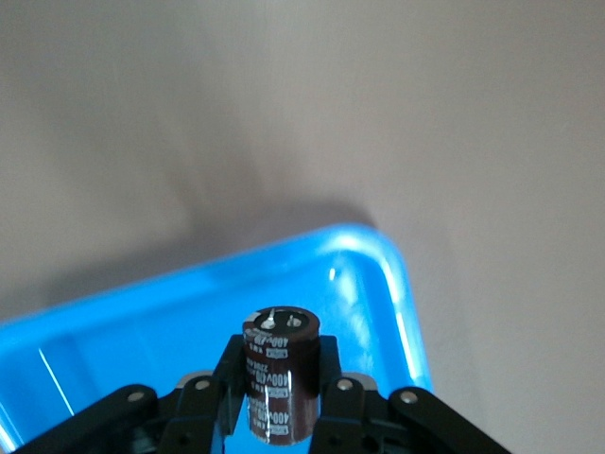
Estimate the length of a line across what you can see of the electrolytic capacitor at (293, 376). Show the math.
True size ≈ 2.6 cm
Edge pixels: (248, 376), (319, 376)
Size in pixels = 319 − 248 = 71 px
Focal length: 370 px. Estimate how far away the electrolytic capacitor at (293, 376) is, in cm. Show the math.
Distance = focal length × true size ÷ size in pixels = 370 × 2.6 ÷ 71 = 13.5 cm
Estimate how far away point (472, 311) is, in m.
0.252
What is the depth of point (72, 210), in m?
0.218
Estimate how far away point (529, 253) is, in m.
0.245
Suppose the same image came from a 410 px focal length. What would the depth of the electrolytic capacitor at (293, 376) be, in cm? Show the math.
Distance = focal length × true size ÷ size in pixels = 410 × 2.6 ÷ 71 = 15.0 cm
